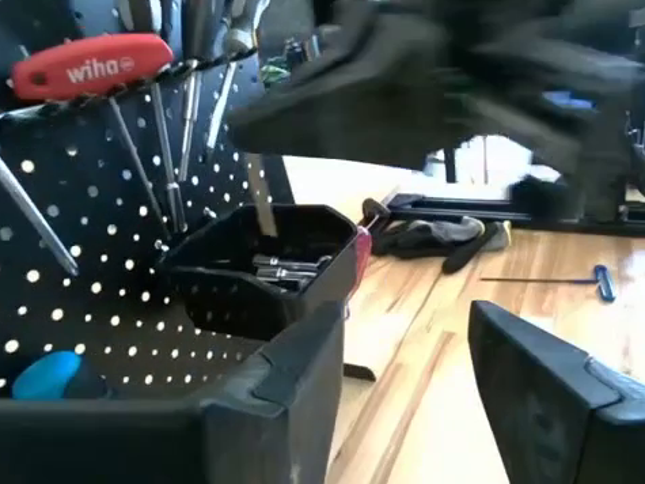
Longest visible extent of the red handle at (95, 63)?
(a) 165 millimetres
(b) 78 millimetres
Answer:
(b) 78 millimetres
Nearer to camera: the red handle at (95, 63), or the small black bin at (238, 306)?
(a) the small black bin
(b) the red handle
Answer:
(b) the red handle
